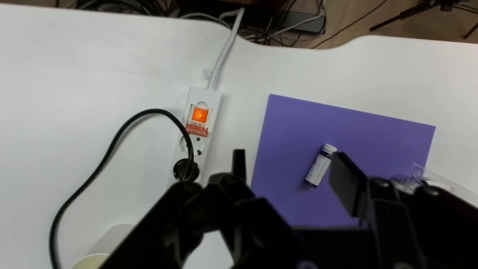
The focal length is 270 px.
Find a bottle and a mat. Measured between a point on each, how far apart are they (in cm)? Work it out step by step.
Bottle: pixel (319, 167), depth ≈ 46.9 cm
Mat: pixel (291, 138), depth ≈ 47.6 cm
Gap across the image ≈ 6.8 cm
Depth gap = 47.6 - 46.9 = 0.7 cm
Distance = √(gap across the image² + depth gap²) = √(6.8² + 0.7²) = 6.8 cm
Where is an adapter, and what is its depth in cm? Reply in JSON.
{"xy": [201, 151], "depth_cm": 43.1}
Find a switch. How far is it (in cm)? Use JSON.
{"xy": [200, 115], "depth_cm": 42.5}
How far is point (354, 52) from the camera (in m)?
0.472
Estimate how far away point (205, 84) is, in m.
0.441
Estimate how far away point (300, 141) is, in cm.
47.9
